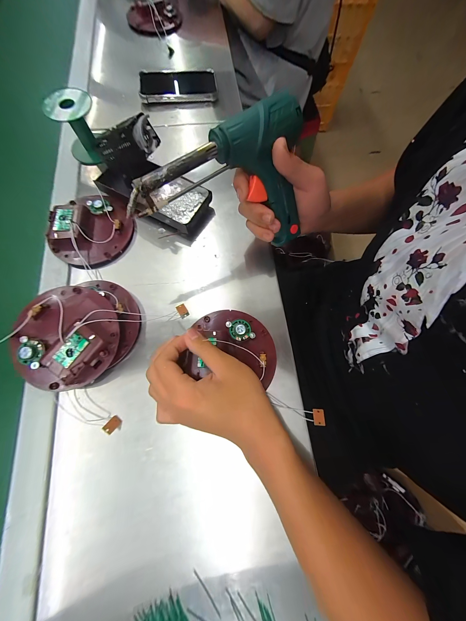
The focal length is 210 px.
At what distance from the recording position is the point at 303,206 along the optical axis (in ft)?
0.838

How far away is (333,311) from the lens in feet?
1.212

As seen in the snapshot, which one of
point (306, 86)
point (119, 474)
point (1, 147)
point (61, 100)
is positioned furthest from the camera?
point (1, 147)

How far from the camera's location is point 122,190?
13.57 inches

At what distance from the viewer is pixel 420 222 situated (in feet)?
0.650

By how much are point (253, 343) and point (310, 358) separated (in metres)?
0.158

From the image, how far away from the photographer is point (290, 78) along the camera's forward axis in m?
0.634

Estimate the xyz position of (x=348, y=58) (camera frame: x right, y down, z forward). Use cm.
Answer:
(60.4, -131.4, 110.0)

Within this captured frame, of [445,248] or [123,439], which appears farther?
[123,439]

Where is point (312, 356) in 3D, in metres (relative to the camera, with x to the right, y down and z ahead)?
(0.142, 0.082, 0.377)

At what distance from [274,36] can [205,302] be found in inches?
27.69

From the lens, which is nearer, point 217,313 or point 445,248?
point 445,248

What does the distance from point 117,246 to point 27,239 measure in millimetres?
1095

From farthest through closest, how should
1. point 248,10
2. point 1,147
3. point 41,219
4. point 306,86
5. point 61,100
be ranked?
point 41,219
point 1,147
point 306,86
point 248,10
point 61,100

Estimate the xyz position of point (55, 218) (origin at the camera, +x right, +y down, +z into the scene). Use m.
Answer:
(-0.253, -0.132, 0.301)

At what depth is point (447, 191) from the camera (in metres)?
0.179

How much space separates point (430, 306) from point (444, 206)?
0.297 feet

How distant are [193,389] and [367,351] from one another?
20.2 centimetres

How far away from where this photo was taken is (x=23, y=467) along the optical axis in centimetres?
23.9

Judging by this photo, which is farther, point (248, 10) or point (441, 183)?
point (248, 10)

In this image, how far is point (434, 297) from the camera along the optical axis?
16.6 centimetres

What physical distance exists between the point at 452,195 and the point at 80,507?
1.538ft

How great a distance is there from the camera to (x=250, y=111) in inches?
7.42
